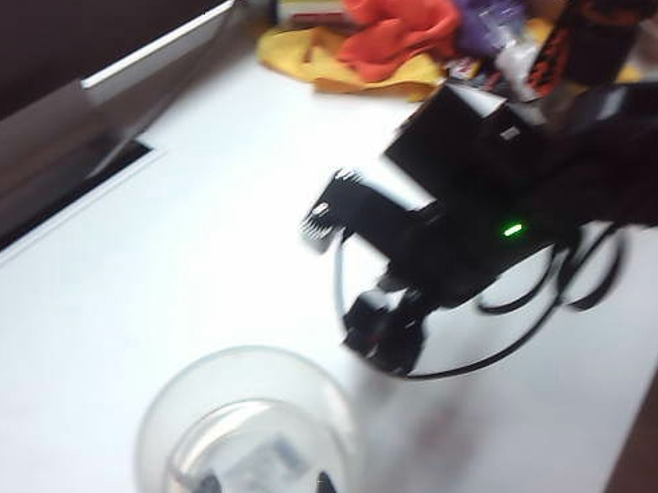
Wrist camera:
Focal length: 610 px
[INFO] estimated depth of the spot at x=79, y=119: 28.0 in
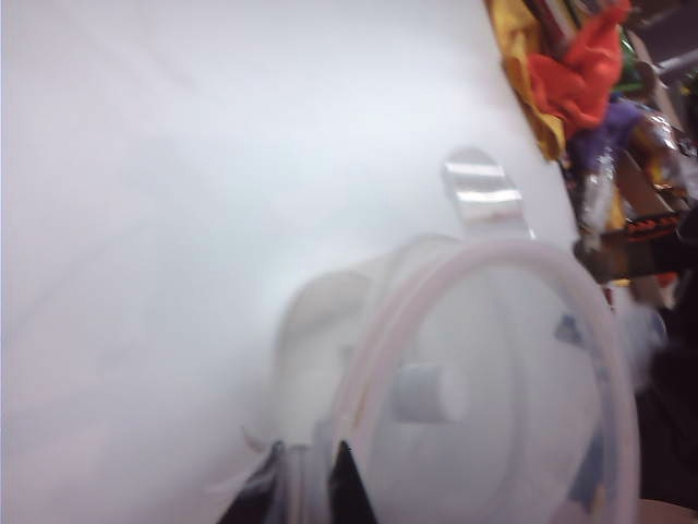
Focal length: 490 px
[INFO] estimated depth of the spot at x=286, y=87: 12.4 in
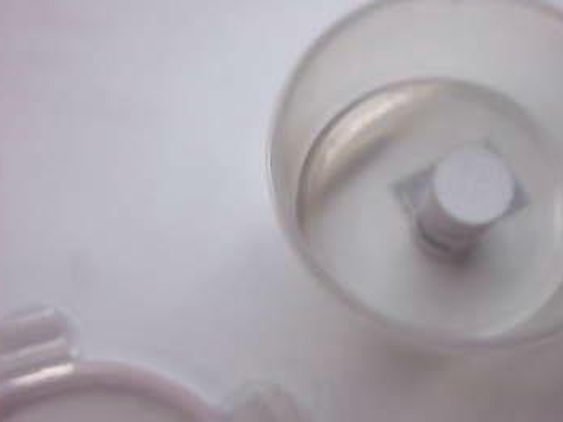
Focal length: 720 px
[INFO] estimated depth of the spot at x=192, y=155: 14.1 in
